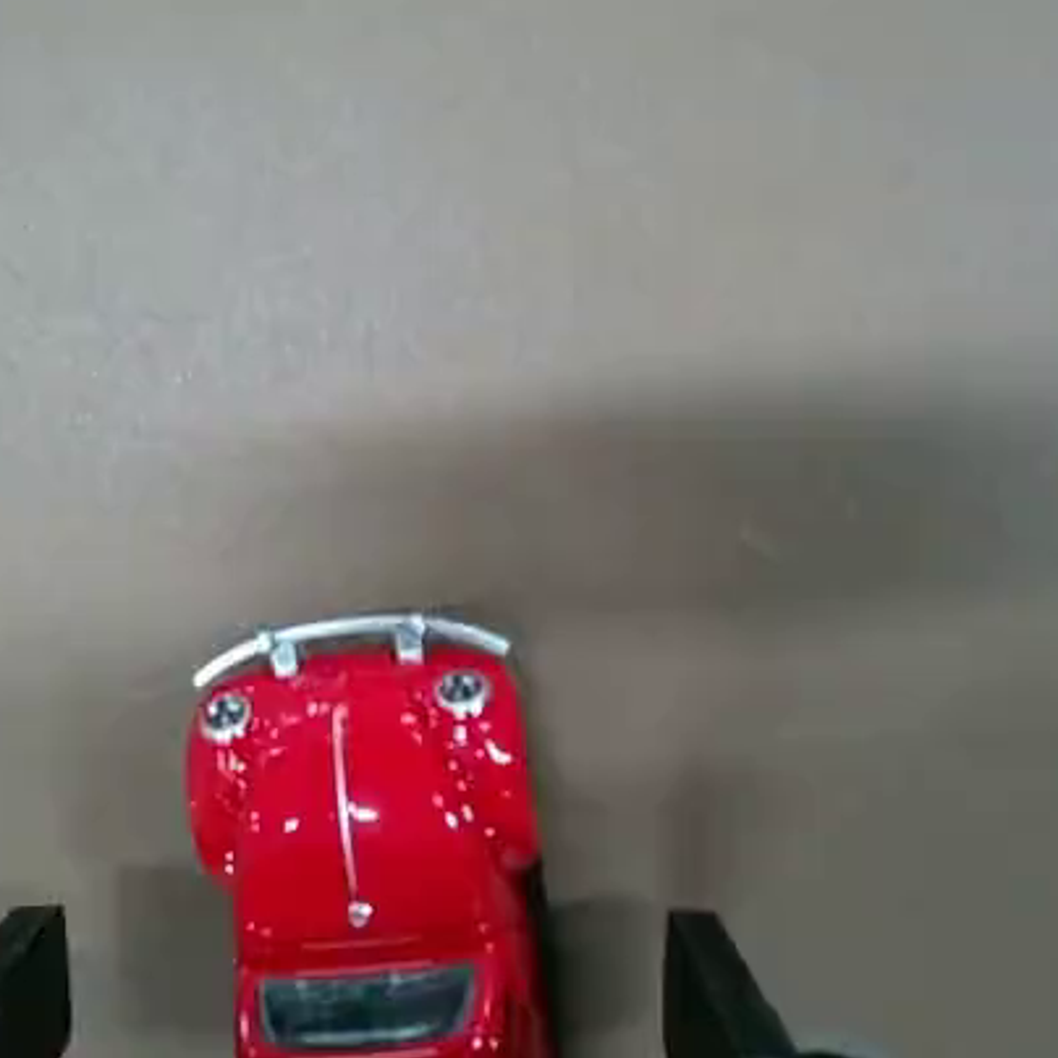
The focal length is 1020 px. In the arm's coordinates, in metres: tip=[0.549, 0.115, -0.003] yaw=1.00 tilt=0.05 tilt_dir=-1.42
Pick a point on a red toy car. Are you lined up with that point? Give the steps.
Red toy car: pixel (365, 896)
Spot straight below the gripper: (372, 925)
Gap right in the image ≈ 0.003 m
Gap up in the image ≈ 0.020 m
Image right, in the arm's axes = (cos(yaw), sin(yaw)) = (cos(1.00), sin(1.00)) = (0.540, 0.841)
Image up, in the arm's axes = (-sin(yaw), cos(yaw)) = (-0.841, 0.540)
Move = gap right × image right + gap up × image up = 0.003 × (0.540, 0.841) + 0.020 × (-0.841, 0.540) = (-0.015, 0.013) m
Target = tip + move = (0.549, 0.115) + (-0.015, 0.013) = (0.534, 0.128) m
Length of the move = √((-0.015)² + 0.013²) = 0.01985 m
Lined up (within 0.02 m)? 0.01985 < 0.02, so yes
